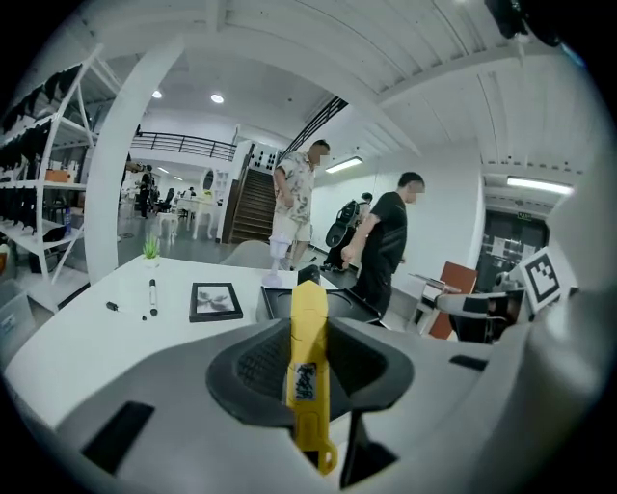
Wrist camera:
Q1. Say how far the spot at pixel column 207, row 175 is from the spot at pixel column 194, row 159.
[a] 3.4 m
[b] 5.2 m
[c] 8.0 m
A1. a

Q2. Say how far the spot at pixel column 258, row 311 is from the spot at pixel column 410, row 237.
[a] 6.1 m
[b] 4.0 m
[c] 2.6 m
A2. c

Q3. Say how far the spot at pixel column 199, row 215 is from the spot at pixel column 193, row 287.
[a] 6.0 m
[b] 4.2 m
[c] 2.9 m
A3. c

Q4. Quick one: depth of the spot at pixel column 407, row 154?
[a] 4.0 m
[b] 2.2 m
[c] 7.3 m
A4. b

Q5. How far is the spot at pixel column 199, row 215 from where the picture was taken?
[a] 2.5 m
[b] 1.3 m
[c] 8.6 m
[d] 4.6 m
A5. a

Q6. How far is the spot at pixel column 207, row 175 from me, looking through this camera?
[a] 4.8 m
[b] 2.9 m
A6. b

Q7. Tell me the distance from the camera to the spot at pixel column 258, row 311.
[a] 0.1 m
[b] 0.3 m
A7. b

